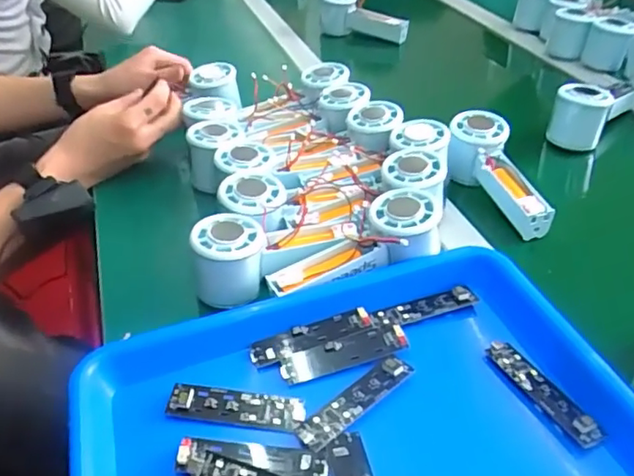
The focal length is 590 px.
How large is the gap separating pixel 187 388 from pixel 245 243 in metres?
0.118

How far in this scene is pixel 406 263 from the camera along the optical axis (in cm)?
46.8

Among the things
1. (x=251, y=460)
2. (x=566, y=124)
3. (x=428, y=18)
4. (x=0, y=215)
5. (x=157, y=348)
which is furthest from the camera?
(x=428, y=18)

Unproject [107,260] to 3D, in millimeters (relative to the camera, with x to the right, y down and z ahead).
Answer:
(-226, 24, 635)

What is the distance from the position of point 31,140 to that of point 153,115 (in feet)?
1.216

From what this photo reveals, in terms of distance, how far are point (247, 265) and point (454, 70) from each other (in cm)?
102.9

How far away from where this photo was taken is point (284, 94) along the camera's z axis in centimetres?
66.7

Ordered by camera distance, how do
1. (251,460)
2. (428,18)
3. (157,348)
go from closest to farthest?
(251,460) < (157,348) < (428,18)

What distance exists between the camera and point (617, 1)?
2.844ft

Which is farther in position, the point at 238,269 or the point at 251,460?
the point at 238,269

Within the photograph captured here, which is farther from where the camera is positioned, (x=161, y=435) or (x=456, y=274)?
(x=456, y=274)

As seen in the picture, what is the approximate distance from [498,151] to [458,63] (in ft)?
2.653

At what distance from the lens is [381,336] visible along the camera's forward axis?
434mm

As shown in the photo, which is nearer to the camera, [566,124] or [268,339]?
[268,339]

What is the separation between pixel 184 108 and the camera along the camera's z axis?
2.104ft

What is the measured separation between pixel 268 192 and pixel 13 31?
819mm

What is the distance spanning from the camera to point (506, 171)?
0.566 meters

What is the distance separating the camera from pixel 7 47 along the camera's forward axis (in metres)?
1.065

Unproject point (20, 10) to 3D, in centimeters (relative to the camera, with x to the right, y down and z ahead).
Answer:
(-53.0, -40.7, 105.0)

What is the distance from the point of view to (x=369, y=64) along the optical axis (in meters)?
0.981

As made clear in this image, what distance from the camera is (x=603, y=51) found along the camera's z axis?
2.605ft

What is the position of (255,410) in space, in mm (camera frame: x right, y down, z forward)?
(-41, 116, 395)

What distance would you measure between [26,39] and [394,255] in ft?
3.125
